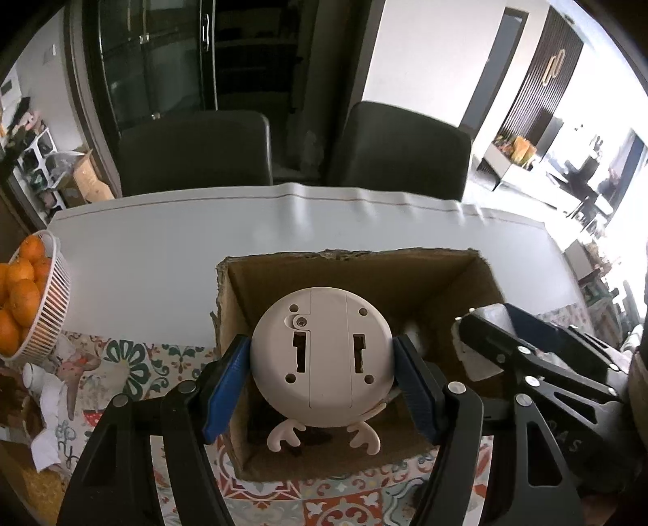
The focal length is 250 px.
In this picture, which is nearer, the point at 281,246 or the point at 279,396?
the point at 279,396

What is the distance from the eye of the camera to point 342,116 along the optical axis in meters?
1.112

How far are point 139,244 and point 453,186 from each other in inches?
30.14

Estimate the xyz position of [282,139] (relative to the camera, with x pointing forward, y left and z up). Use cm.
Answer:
(172.5, 30.3, 106.2)

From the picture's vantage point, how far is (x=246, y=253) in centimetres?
35.0

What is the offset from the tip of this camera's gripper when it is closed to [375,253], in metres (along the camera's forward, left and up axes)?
(0.058, -0.042, 0.051)

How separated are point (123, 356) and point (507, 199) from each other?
115.30 inches

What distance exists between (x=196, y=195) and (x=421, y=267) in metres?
0.400

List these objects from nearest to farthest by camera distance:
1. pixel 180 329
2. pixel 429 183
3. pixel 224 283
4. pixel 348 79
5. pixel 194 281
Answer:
pixel 224 283 < pixel 180 329 < pixel 194 281 < pixel 429 183 < pixel 348 79

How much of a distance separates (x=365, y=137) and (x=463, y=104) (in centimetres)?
96.8

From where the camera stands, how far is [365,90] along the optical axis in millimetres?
922

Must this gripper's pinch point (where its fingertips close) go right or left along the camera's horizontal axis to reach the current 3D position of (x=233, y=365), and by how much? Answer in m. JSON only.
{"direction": "left", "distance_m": 0.035}

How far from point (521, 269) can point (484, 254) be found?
123 millimetres

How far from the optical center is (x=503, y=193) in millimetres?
2008

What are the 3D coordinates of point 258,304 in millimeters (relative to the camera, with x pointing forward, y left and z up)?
(228, 59, -27)

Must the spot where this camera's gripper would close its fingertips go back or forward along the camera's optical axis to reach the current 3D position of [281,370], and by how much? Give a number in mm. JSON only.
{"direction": "back", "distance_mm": 35}

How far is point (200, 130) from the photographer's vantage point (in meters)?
0.379

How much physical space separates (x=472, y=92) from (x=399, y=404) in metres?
1.467

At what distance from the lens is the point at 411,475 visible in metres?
0.215

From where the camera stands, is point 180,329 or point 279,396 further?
point 180,329

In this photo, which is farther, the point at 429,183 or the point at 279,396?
the point at 429,183

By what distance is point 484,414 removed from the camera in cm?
6.1

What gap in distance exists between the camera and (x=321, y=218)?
406mm

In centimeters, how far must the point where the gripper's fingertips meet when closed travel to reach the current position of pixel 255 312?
13.2

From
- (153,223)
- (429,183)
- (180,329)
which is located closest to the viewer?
(180,329)

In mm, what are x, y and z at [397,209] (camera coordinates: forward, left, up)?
(445, -145, 125)

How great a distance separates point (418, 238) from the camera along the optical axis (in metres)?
0.413
